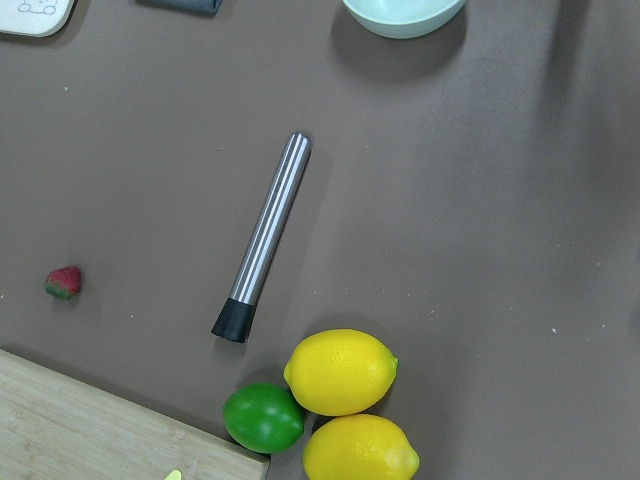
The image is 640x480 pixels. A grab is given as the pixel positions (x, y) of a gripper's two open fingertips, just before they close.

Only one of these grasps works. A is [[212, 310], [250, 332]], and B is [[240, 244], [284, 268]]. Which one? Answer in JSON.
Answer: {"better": "B", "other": "off_balance"}

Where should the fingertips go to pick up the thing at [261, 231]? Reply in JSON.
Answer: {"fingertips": [[248, 229], [290, 241]]}

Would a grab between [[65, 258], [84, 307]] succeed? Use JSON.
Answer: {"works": true}

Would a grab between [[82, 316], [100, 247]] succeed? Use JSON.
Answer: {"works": false, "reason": "misses"}

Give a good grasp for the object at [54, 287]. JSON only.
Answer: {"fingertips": [[63, 317], [80, 249]]}

